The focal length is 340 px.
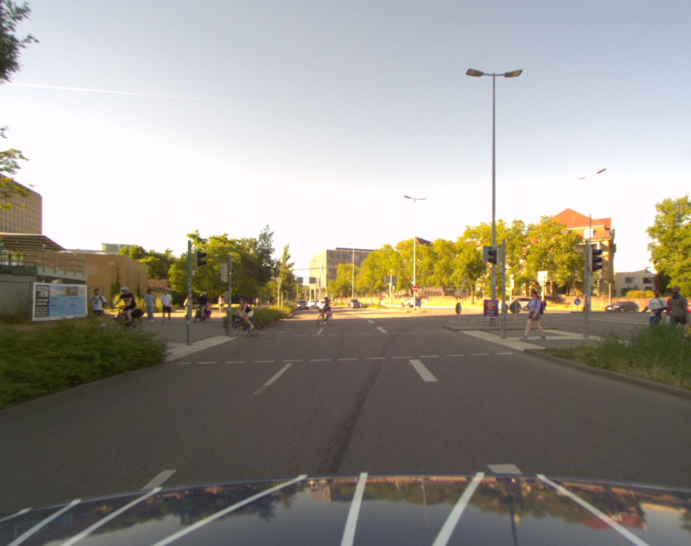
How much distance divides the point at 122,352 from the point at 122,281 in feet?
120

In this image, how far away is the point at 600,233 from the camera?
243 ft

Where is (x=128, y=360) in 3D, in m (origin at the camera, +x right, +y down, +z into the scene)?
(-4.31, 1.76, 7.00)

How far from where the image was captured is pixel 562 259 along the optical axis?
63.0 metres

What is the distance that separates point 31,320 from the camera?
15818 mm

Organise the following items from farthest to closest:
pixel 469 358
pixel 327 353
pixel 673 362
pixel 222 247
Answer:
1. pixel 222 247
2. pixel 327 353
3. pixel 469 358
4. pixel 673 362

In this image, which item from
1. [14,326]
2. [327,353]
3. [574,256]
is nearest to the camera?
[327,353]

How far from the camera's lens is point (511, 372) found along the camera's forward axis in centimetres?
707

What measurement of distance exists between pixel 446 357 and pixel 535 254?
64911mm

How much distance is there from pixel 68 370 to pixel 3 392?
1203 mm

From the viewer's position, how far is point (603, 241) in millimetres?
72982

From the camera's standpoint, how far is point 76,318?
60.4ft

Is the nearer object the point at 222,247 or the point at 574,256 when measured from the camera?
the point at 222,247

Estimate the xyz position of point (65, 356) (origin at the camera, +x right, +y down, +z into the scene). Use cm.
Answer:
(-483, 146, 614)

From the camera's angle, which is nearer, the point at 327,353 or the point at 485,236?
the point at 327,353

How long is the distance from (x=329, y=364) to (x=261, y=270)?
13396 millimetres

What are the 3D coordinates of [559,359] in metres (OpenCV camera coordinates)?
(4.99, 2.01, 7.57)

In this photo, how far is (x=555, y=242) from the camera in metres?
70.0

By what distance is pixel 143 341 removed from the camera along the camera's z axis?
816 cm

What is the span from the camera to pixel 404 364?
8.34m

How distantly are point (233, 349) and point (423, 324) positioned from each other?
12.1m

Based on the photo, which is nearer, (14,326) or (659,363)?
(659,363)

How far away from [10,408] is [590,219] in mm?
95333
